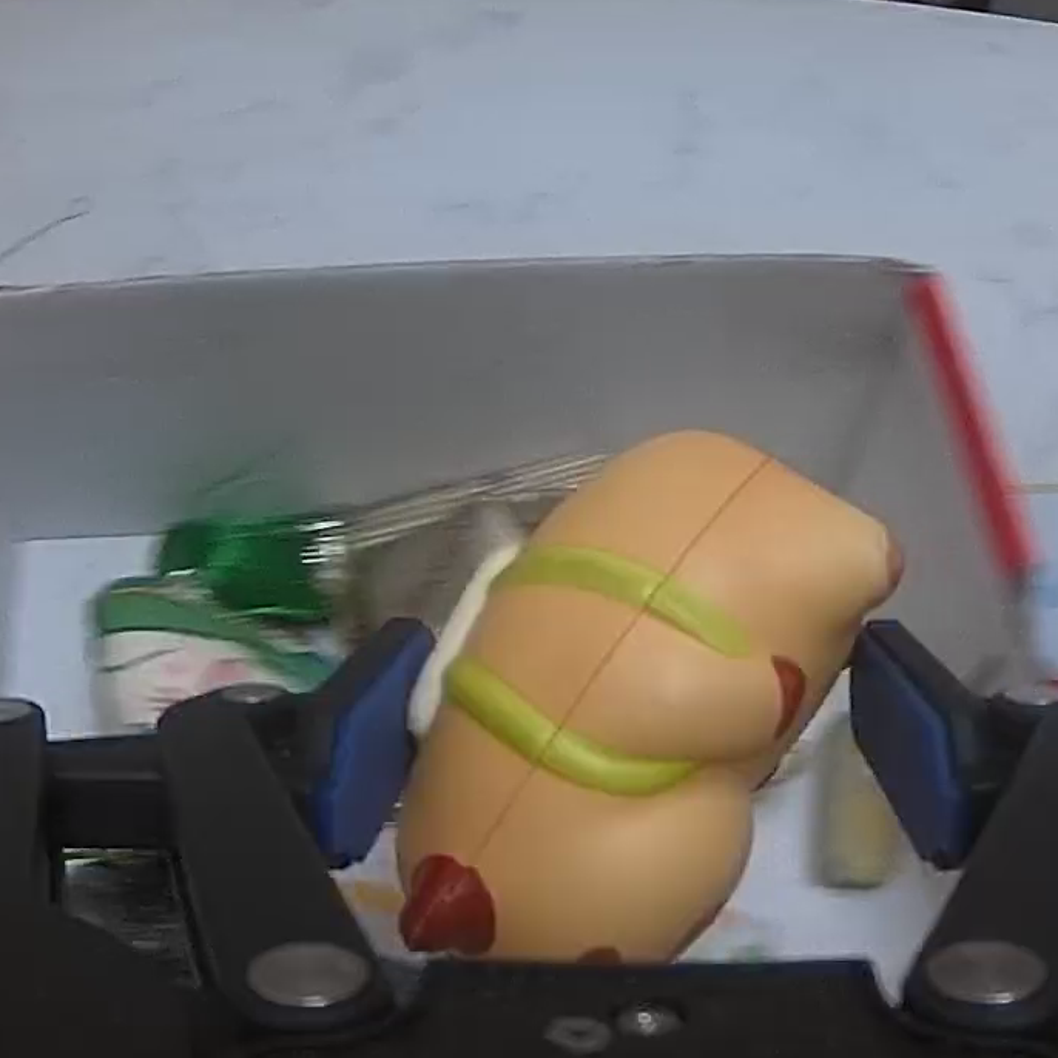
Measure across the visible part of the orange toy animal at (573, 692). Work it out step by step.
Actual size ≈ 3.6 cm
Edges: (470, 638), (753, 787)
Size in pixels = √((753 − 470)² + (787 − 638)²) = 320 px
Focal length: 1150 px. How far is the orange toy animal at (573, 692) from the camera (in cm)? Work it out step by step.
Distance = focal length × actual size / size in pixels = 1150 × 3.6 / 320 = 12.9 cm
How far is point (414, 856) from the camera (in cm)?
11.8
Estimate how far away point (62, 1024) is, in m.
0.049
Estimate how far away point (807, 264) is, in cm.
29.2
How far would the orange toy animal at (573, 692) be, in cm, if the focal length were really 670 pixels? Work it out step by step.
Distance = focal length × actual size / size in pixels = 670 × 3.6 / 320 = 7.5 cm
